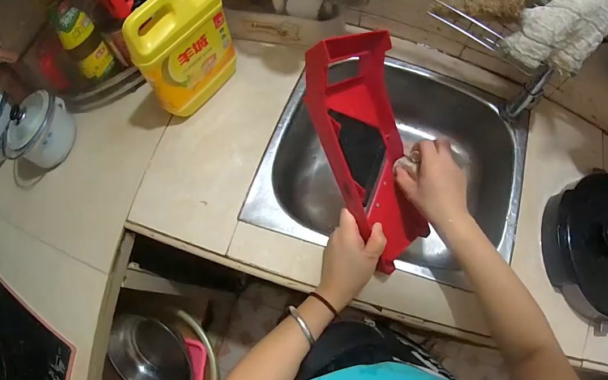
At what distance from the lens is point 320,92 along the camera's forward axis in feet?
1.233

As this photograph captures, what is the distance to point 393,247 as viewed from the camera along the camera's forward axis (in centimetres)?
45.8

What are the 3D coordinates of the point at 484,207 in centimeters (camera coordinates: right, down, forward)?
(32.6, 2.4, 57.2)

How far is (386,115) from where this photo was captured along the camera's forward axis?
0.458 meters

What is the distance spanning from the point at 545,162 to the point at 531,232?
142 mm

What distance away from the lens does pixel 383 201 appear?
46.7 cm

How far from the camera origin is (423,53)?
0.578 m

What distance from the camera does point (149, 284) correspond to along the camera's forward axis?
26.67 inches

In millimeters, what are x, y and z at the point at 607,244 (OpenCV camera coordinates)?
(482, 67, 394)

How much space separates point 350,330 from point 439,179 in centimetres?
21.4

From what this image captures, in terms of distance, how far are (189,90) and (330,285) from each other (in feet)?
1.149

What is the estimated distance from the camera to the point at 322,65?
355mm

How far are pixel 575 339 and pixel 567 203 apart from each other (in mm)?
233

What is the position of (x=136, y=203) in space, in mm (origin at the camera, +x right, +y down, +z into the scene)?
(-277, 12, 523)

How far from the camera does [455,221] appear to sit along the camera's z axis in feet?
1.257

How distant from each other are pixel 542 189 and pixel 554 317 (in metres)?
0.222

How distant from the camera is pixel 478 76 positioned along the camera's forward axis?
0.565m

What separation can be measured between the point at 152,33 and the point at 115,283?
387 mm
